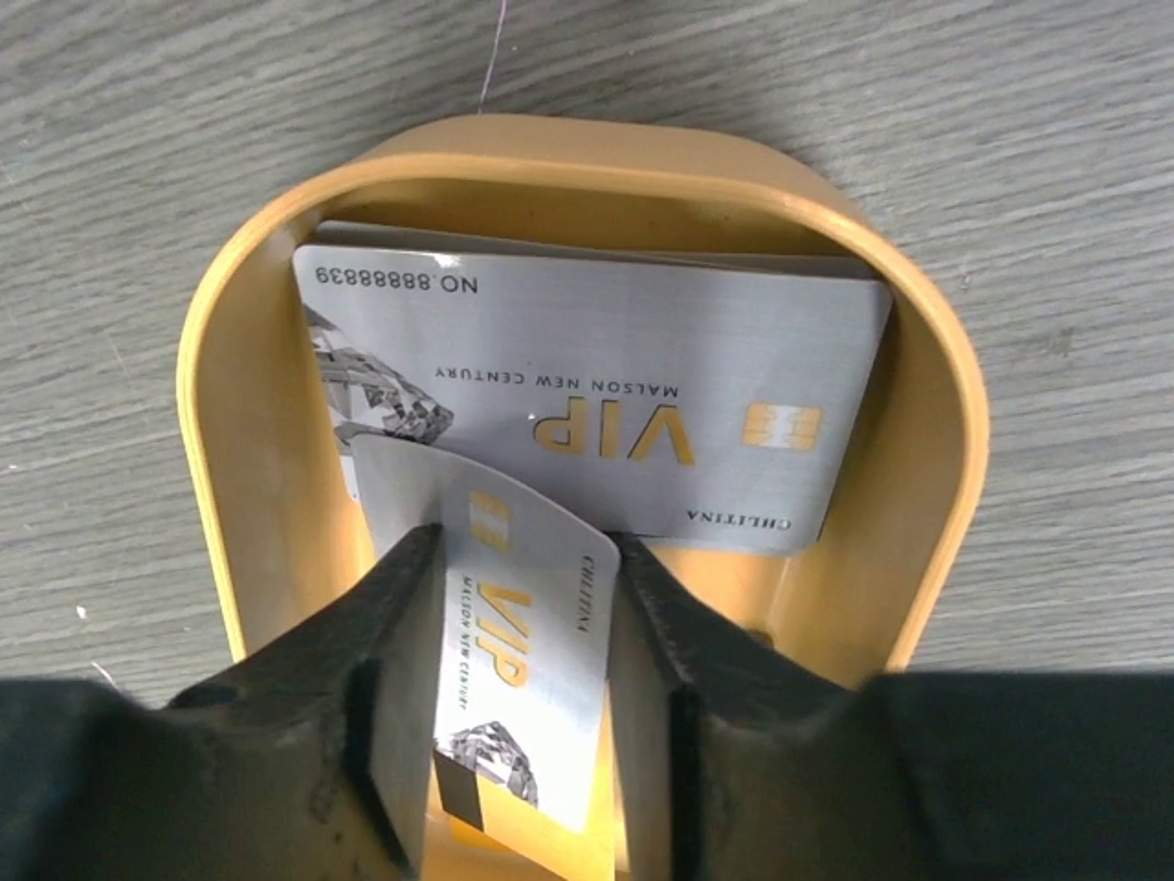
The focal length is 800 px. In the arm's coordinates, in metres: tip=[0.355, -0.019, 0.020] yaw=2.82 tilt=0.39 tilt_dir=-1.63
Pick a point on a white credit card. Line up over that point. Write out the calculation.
White credit card: at (531, 560)
Going straight down, the gripper lands at: (524, 546)
Error right in the image ≈ 0.003 m
Error up in the image ≈ 0.009 m
Image right, in the arm's axes = (cos(yaw), sin(yaw)) = (cos(2.82), sin(2.82)) = (-0.949, 0.316)
Image up, in the arm's axes = (-sin(yaw), cos(yaw)) = (-0.316, -0.949)
Move = error right · image right + error up · image up = 0.003 · (-0.949, 0.316) + 0.009 · (-0.316, -0.949) = (-0.006, -0.008) m
Goal = tip + move = (0.355, -0.019) + (-0.006, -0.008) = (0.349, -0.027) m
Length of the move = √((-0.006)² + (-0.008)²) = 0.010 m
Lined up before the move (within 0.02 m)? 0.010 < 0.02, so yes
